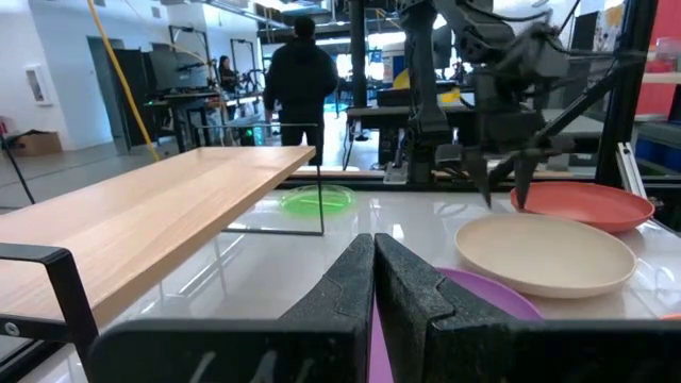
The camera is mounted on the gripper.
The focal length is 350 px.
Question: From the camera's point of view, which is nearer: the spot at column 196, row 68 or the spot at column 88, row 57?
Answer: the spot at column 196, row 68

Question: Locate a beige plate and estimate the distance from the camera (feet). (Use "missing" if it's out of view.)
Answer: column 546, row 253, 1.5 ft

